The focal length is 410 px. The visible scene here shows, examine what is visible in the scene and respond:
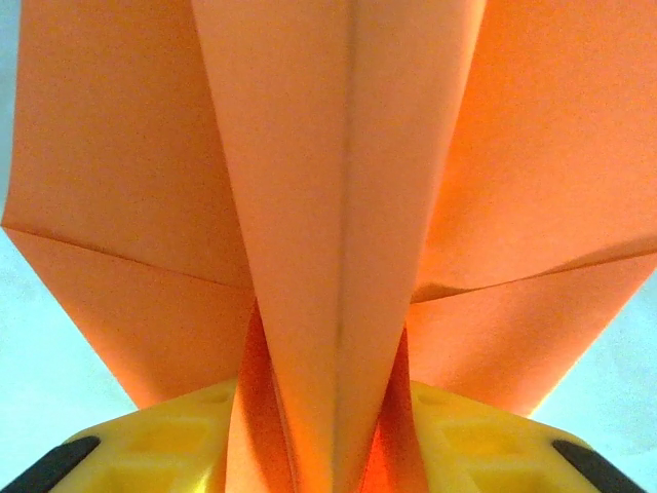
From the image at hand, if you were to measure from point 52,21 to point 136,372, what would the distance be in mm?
68

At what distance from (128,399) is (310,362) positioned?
5.5 centimetres

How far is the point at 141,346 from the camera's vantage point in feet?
0.278

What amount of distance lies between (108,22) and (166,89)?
0.014 metres

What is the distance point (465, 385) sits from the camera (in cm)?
8.5

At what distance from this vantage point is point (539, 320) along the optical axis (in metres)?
0.081

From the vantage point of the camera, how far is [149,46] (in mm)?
67

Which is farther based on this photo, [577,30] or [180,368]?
[180,368]

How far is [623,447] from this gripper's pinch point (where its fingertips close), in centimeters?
7.3

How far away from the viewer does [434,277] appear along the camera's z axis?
78 mm

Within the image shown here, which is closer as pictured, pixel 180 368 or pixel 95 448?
pixel 95 448

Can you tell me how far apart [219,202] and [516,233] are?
0.056m

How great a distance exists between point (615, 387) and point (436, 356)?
1.79 inches

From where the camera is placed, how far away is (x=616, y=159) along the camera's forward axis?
0.230 feet

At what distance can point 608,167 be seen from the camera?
7.1 cm

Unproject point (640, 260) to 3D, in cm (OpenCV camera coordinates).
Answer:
(6.1, 0.2, 7.6)

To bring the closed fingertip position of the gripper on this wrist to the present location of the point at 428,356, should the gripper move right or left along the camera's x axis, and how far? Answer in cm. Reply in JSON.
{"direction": "right", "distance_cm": 2.1}

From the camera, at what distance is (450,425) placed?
0.069 meters

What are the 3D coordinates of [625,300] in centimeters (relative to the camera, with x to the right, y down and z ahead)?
(6.1, 1.0, 8.0)

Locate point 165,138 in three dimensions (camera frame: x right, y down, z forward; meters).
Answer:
(-0.028, -0.020, 0.072)

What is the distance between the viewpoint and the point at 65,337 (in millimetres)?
89

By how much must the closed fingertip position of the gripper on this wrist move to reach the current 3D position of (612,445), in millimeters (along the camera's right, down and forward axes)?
(69, 12, 2)

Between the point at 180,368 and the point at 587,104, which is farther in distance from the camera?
the point at 180,368
